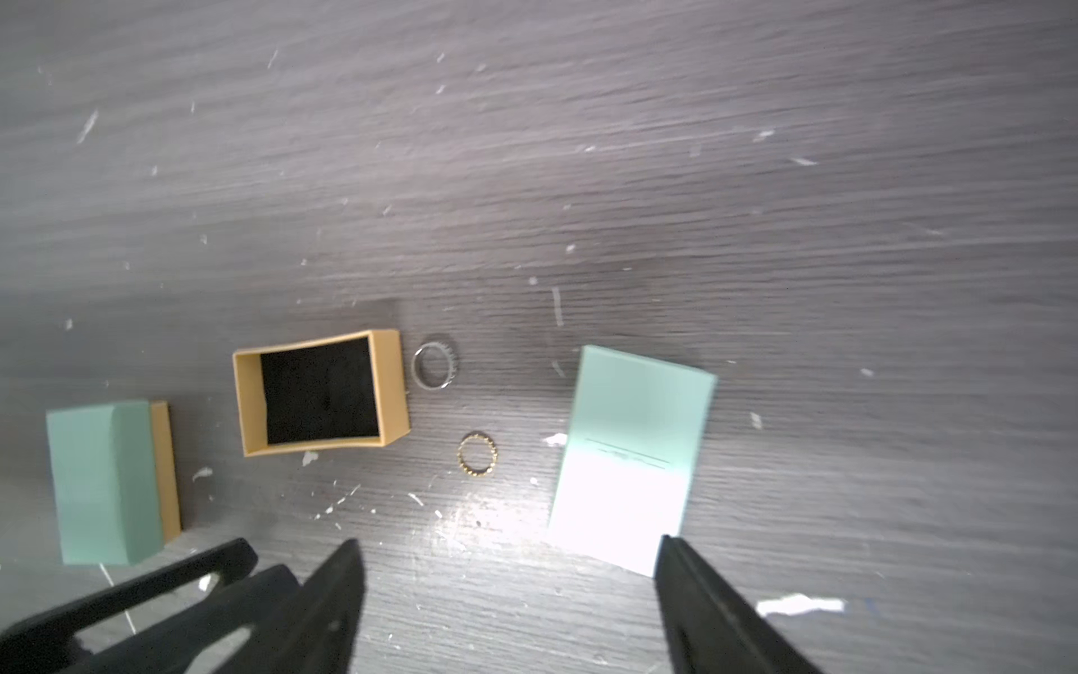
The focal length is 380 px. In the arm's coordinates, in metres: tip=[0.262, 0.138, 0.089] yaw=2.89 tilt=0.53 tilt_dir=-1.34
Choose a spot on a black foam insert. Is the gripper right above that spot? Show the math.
Black foam insert: pixel (320, 380)
Where the gripper would land: (564, 470)
Offset right in the image ≈ -0.130 m
Offset up in the image ≈ 0.029 m
Image right, in the arm's axes = (cos(yaw), sin(yaw)) = (cos(2.89), sin(2.89)) = (-0.969, 0.249)
Image up, in the arm's axes = (-sin(yaw), cos(yaw)) = (-0.249, -0.969)
Move = offset right * image right + offset up * image up = -0.130 * (-0.969, 0.249) + 0.029 * (-0.249, -0.969) = (0.119, -0.060) m
Target = tip + move = (0.262, 0.138) + (0.119, -0.060) = (0.381, 0.078) m
Distance to move = sqrt(0.119^2 + (-0.060)^2) = 0.133 m
Lined up (within 0.02 m)? 0.133 >= 0.02, so no
